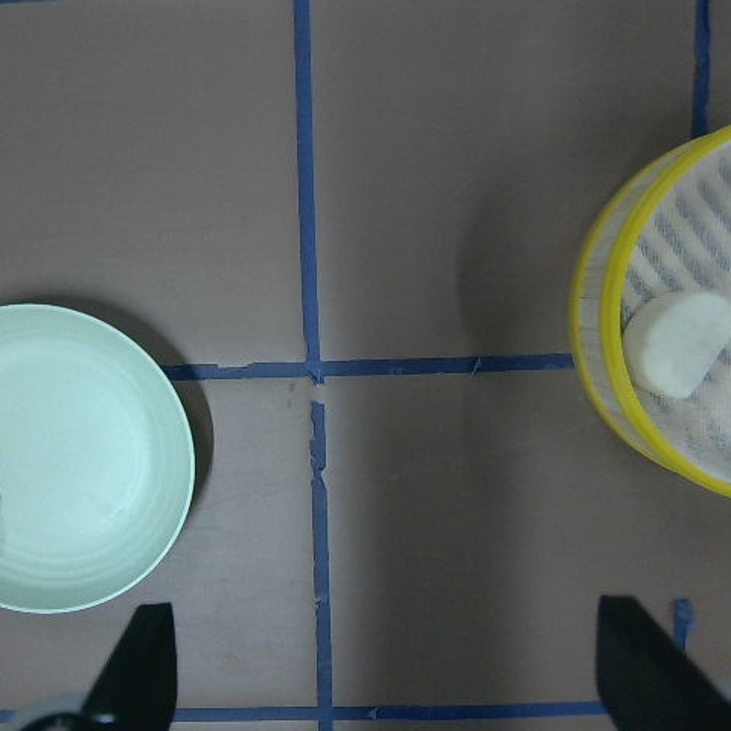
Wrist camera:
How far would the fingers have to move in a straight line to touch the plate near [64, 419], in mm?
359 mm

